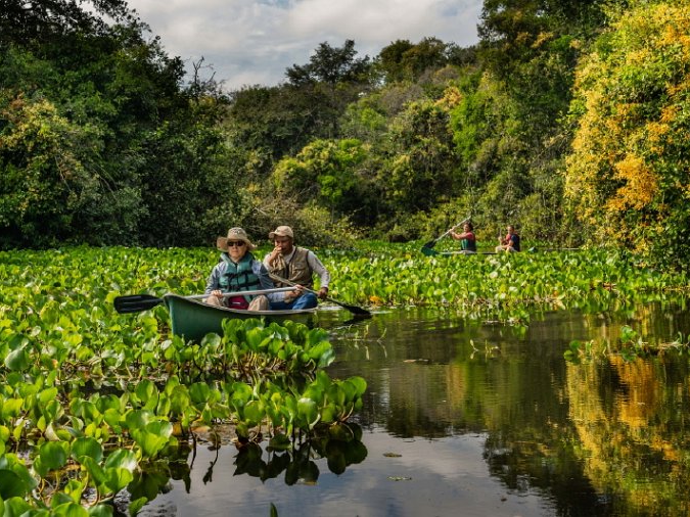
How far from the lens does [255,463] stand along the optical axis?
182 inches

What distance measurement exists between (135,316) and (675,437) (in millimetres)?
5977

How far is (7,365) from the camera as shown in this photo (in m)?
6.19

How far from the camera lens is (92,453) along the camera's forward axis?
3.78 meters

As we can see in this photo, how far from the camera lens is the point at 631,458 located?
14.6 ft

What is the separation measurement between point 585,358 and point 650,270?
29.5 feet

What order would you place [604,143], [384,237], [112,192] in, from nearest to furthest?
1. [604,143]
2. [112,192]
3. [384,237]

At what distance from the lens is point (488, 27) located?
106ft

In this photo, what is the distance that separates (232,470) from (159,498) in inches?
20.0

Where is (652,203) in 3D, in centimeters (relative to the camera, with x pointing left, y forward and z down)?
(-498, 1475, -88)

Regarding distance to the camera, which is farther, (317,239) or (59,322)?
(317,239)

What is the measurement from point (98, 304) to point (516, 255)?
11.4 metres

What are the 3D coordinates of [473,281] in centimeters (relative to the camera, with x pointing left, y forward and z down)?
(-199, 1407, 36)

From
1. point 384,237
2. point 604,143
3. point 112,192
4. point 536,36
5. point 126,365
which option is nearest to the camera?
point 126,365

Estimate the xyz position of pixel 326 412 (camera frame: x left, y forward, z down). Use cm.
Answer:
(10, 503, 85)

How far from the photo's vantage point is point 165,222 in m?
27.6

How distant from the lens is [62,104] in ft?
85.0

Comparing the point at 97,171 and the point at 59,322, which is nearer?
the point at 59,322

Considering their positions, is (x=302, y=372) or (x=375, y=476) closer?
(x=375, y=476)

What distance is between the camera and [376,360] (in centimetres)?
789

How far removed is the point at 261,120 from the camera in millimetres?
46885

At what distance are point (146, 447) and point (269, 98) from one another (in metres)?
45.3

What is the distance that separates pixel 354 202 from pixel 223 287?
35.3m
